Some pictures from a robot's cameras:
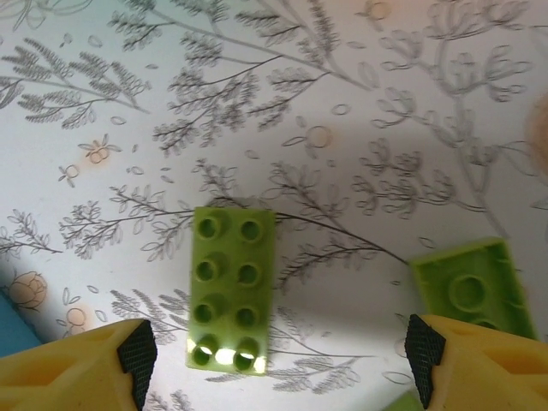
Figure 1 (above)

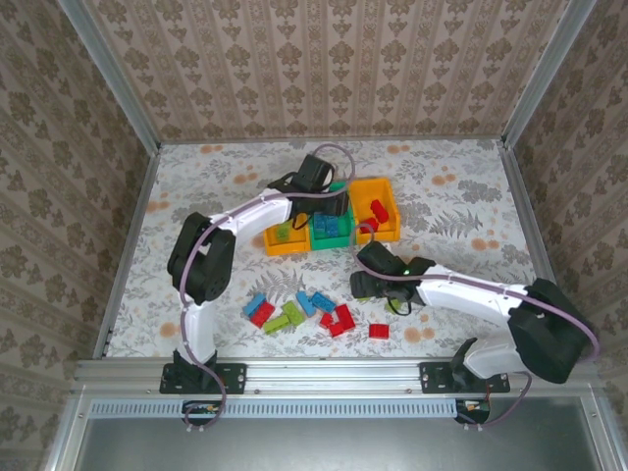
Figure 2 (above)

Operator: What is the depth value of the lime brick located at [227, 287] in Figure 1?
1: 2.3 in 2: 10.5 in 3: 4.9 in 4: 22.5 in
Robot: 3
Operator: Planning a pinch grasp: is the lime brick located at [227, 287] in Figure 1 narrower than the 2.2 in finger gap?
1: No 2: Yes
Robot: 2
